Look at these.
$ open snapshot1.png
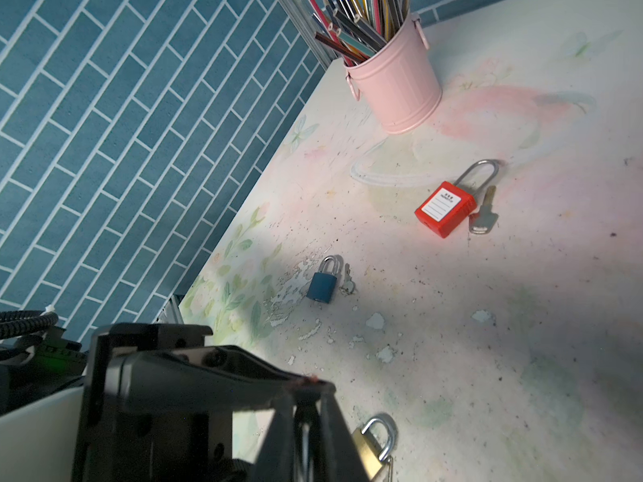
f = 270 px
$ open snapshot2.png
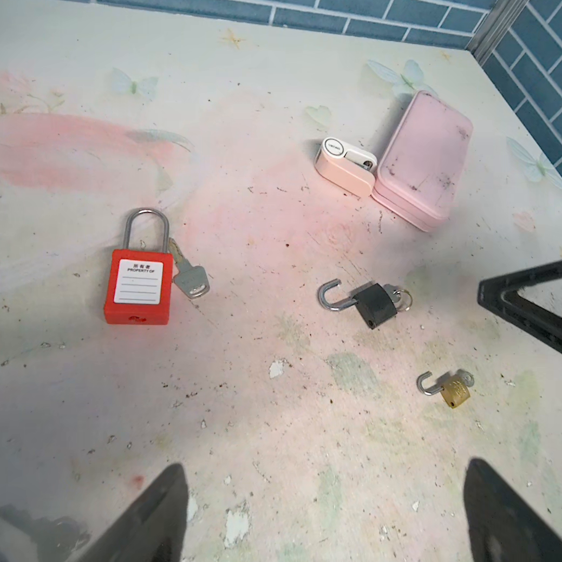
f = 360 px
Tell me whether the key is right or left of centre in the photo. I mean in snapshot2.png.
left

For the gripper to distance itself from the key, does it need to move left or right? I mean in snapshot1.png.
left

